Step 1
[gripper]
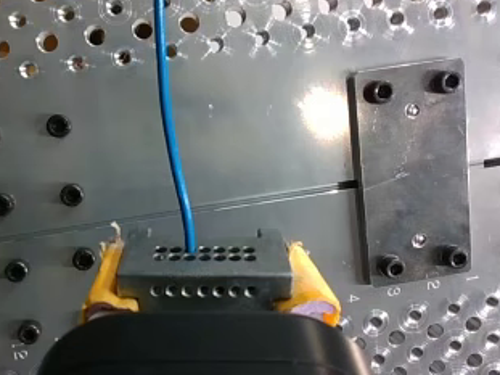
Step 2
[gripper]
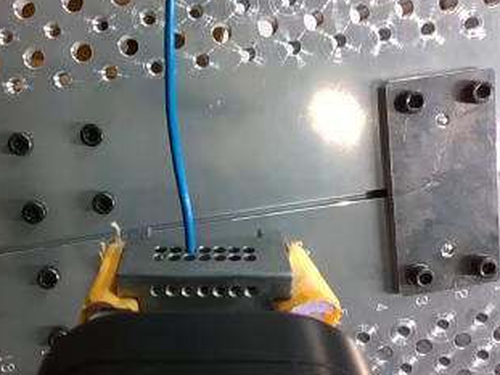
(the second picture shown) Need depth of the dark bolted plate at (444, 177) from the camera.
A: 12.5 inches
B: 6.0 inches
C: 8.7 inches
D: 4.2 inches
C
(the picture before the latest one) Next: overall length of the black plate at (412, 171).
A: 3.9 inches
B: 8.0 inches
A
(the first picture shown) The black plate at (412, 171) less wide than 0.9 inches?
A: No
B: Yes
A
